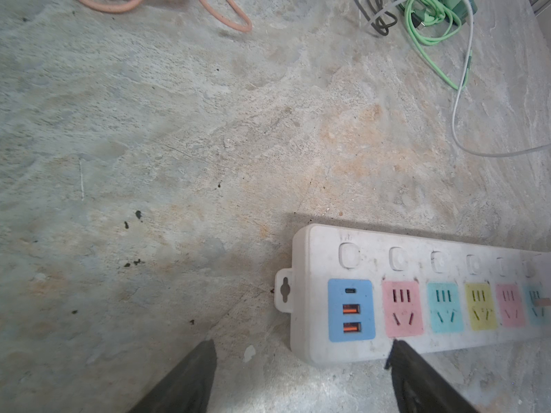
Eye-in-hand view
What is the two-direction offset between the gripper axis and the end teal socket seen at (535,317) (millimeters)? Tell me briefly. Go 219 millimetres right and 85 millimetres down.
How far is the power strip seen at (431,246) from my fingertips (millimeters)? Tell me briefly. It's 141 millimetres.
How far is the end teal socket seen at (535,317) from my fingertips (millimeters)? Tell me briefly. It's 252 millimetres.
